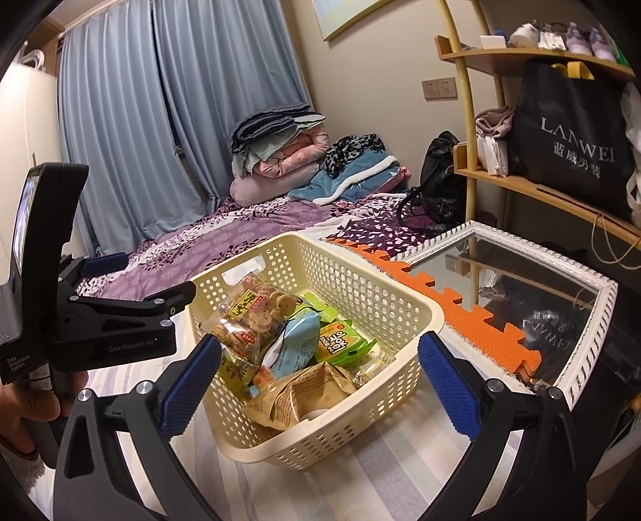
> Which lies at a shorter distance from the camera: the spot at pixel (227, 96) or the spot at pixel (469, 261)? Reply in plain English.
The spot at pixel (469, 261) is in front.
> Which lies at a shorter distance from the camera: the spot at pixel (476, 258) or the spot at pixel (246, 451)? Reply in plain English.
Looks like the spot at pixel (246, 451).
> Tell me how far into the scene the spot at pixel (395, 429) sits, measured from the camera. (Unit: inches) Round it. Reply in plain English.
It's roughly 7 inches from the lens.
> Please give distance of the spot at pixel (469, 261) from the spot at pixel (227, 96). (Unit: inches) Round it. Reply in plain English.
Roughly 70 inches.
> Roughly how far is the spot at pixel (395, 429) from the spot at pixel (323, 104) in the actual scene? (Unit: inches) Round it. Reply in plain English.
It comes to 72 inches.
